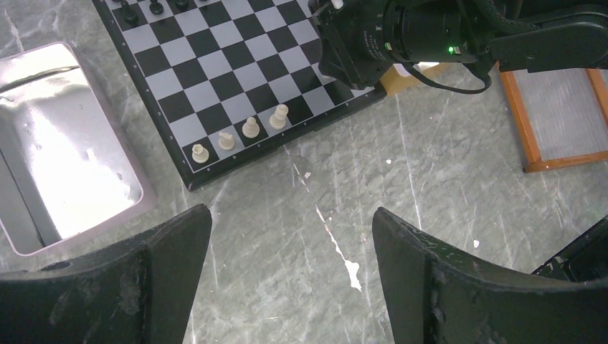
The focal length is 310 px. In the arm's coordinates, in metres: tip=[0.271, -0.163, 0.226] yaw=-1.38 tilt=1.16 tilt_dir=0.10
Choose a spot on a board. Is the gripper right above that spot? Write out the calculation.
Board: at (220, 57)
Going straight down, the gripper lands at: (260, 237)
Offset right in the image ≈ -0.060 m
Offset up in the image ≈ 0.215 m
Image right, in the arm's axes = (cos(yaw), sin(yaw)) = (cos(-1.38), sin(-1.38)) = (0.190, -0.982)
Image up, in the arm's axes = (-sin(yaw), cos(yaw)) = (0.982, 0.190)
Move = offset right · image right + offset up · image up = -0.060 · (0.190, -0.982) + 0.215 · (0.982, 0.190) = (0.200, 0.100) m
New position = tip + move = (0.271, -0.163) + (0.200, 0.100) = (0.471, -0.063) m
Length of the move = √(0.200² + 0.100²) = 0.224 m
Lined up (within 0.02 m)? 0.224 ≥ 0.02, so no
